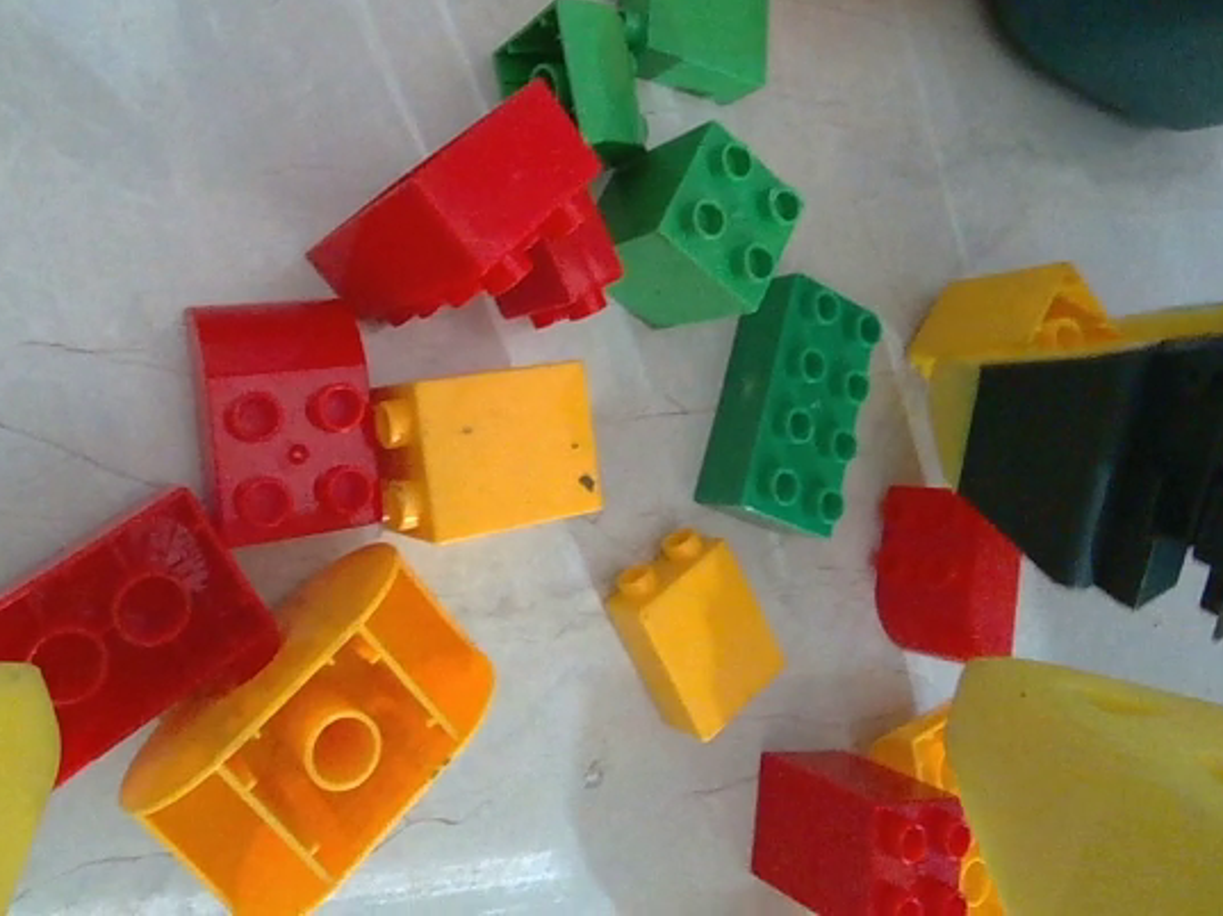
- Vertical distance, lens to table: 19 centimetres.
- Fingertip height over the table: 10 centimetres.
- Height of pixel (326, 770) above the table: 4 centimetres.
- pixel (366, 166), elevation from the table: 0 centimetres.
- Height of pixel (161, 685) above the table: 2 centimetres.
